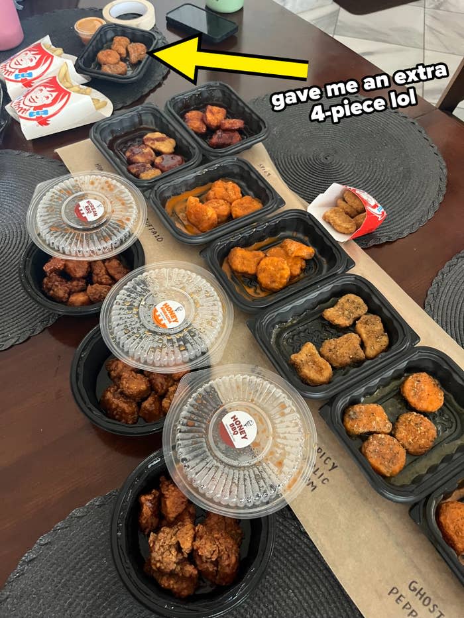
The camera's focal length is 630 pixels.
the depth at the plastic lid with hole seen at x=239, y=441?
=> 71.7 cm
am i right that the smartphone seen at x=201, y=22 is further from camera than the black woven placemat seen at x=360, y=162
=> yes
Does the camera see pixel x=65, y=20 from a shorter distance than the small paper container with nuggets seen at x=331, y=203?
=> no
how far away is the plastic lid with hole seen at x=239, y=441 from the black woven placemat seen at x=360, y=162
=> 55.0 cm
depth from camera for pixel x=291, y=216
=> 91.6 cm
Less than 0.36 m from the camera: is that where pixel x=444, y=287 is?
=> no
